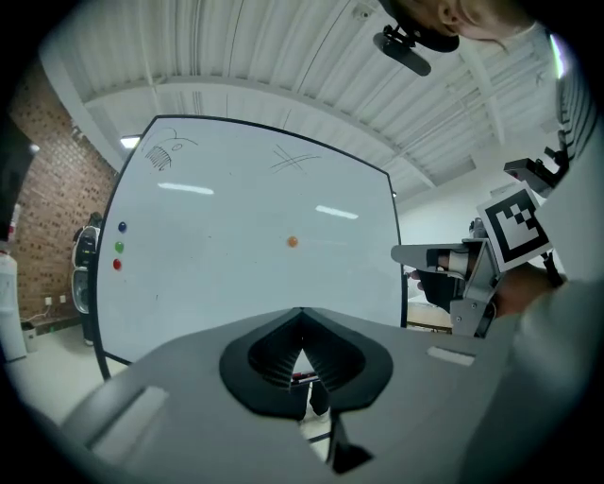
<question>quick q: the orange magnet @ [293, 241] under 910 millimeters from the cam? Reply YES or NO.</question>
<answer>YES.</answer>
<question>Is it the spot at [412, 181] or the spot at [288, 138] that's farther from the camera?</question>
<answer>The spot at [412, 181].</answer>
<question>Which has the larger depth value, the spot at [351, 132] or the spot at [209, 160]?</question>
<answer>The spot at [351, 132].</answer>
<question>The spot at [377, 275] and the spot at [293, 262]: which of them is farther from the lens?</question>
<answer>The spot at [377, 275].</answer>
